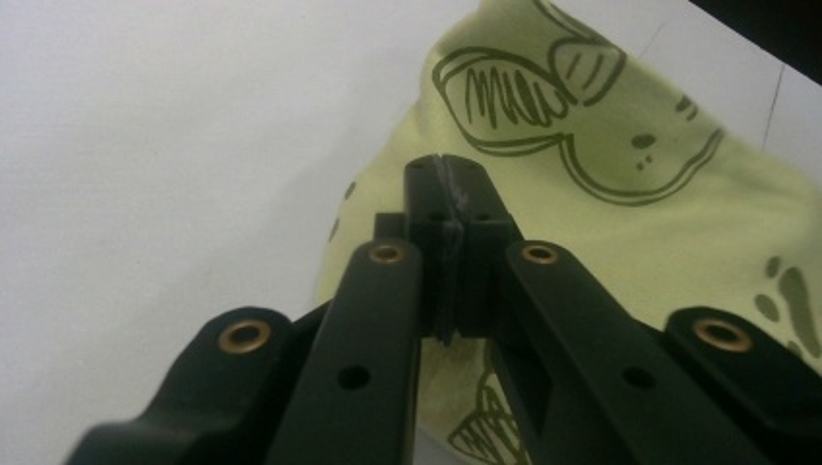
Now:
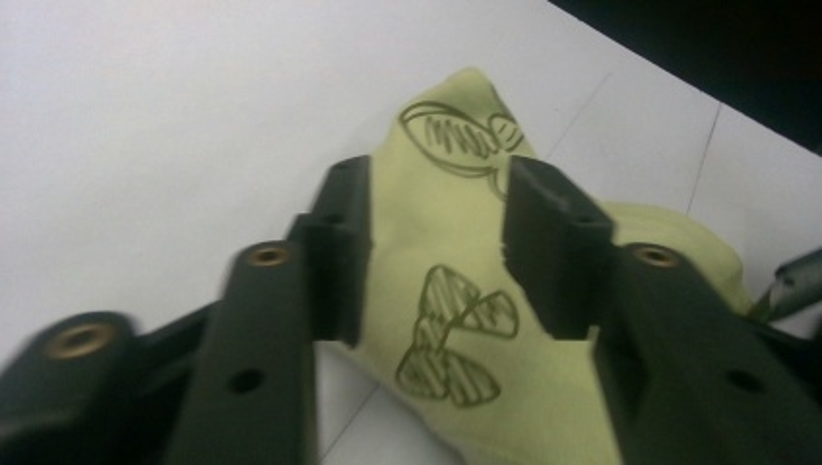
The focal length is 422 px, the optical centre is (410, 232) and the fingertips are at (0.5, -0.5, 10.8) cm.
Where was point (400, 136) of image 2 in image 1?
[441, 110]
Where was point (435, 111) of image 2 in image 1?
[476, 58]
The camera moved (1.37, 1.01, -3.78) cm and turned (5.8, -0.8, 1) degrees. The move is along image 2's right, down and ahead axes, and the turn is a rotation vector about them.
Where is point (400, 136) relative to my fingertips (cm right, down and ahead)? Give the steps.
Same point in image 1: (441, 110)
Lens distortion: small
Corrected for the turn = (441, 110) rotated by (-5.8, 0.8, -1) degrees = (444, 154)
Disparity in x = 444 - 400 = 44 px
Pixels from centre = 444 - 410 = 34 px
Depth = (focal length × move right - pixels from centre × move ahead) / disparity = (422 × 1.37 - 34 × (-3.78)) / 44 = (578.14 - (-128.52)) / 44 = 706.66 / 44 = 16.1 cm
Right of the camera = (x - centre x) × depth / focal length = (400 - 410) × 16.1 / 422 = -0.4 cm
Down from the camera = (y - centre y) × depth / focal length = (136 - 232) × 16.1 / 422 = -3.7 cm
Offset = (right, down, depth) - fingertips = (-0.4, -3.7, 16.1) - (0.5, -0.5, 10.8) = (-0.9, -3.2, 5.3) cm
Would the fingertips close on that exact spot? no
